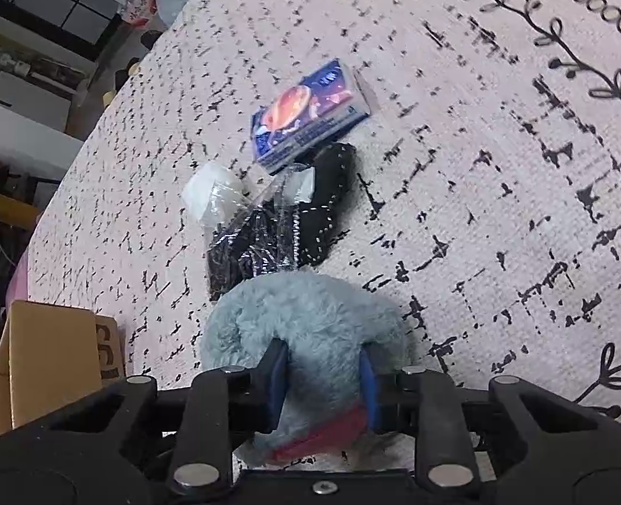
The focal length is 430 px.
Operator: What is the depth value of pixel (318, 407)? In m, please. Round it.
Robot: I'd say 0.13 m.
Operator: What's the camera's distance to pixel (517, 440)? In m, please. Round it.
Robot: The camera is 0.07 m from pixel (517, 440).
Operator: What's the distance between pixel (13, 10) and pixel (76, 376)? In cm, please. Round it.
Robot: Estimated: 337 cm.
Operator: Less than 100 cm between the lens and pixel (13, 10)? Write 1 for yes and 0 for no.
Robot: 0
